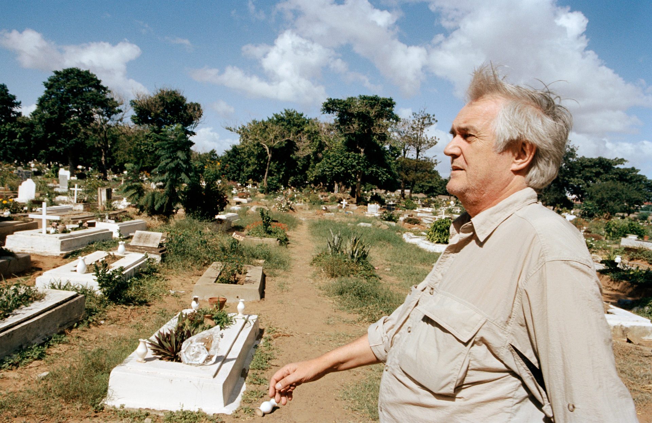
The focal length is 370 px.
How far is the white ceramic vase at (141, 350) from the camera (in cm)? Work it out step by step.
Opposite edges: (145, 339), (138, 362)
True size ≈ 20.7 cm
Apparent size = √((145 - 138)² + (362 - 339)²) = 24 px
Depth = focal length × true size / apparent size = 370 × 20.7 / 24 = 319.1 cm
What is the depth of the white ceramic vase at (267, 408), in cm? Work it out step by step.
Opposite edges: (255, 413), (275, 402)
True size ≈ 18.5 cm
Apparent size = √((275 - 255)² + (413 - 402)²) = 23 px
Depth = focal length × true size / apparent size = 370 × 18.5 / 23 = 297.6 cm
